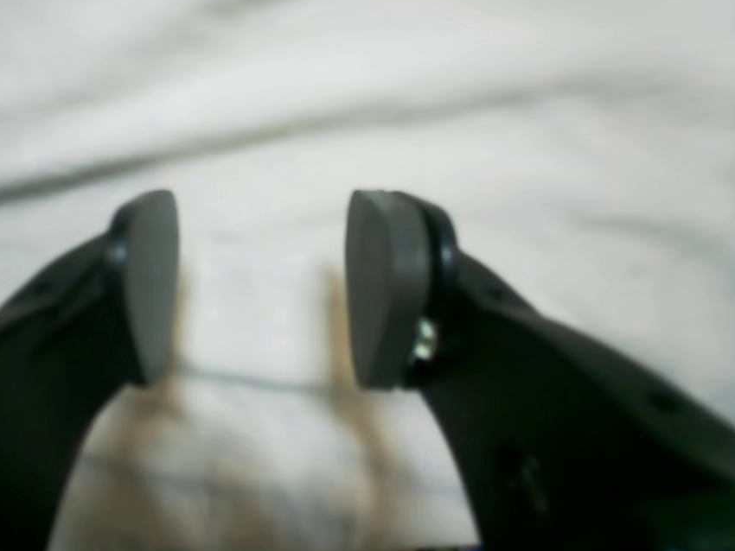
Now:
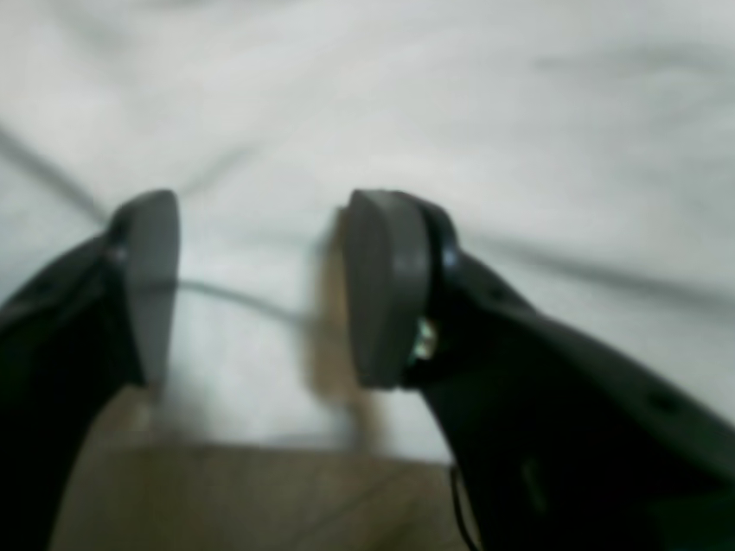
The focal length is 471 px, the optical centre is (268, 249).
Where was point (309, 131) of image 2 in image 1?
hidden
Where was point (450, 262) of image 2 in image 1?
on the gripper
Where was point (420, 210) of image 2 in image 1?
on the gripper
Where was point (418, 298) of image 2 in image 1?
on the gripper
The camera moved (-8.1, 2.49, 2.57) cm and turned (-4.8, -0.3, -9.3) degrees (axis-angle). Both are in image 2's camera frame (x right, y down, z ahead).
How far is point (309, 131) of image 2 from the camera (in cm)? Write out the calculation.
In image 1: hidden, so can't triangulate
Estimated depth ≈ 11.2 cm
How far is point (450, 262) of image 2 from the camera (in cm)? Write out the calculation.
In image 1: it moves with the camera, so can't triangulate
Estimated depth ≈ 8.3 cm
